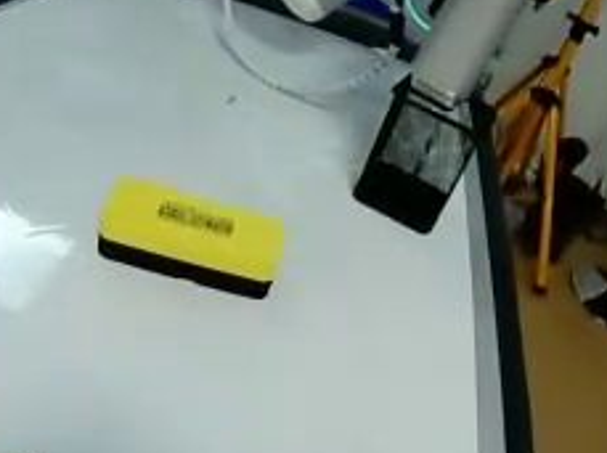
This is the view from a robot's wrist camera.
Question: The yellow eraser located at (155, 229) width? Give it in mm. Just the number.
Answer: 48

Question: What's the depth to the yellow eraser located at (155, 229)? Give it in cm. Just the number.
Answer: 30.8

